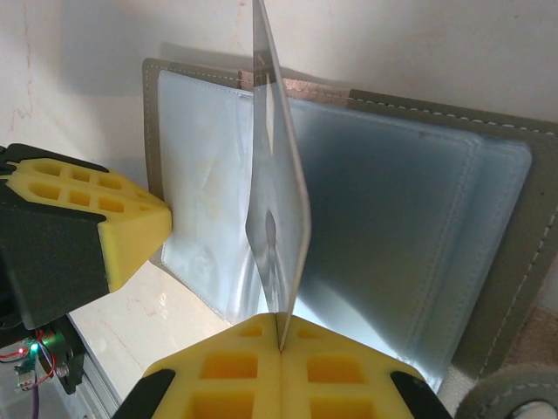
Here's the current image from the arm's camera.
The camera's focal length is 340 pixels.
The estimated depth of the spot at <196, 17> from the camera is 5.5 inches.
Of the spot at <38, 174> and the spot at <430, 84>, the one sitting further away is the spot at <38, 174>.
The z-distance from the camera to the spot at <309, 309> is 4.8 inches.
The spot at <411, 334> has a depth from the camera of 3.9 inches.
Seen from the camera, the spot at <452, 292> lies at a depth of 3.6 inches.
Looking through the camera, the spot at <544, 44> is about 2.9 inches away.
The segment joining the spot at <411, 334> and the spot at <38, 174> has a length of 5.8 inches.
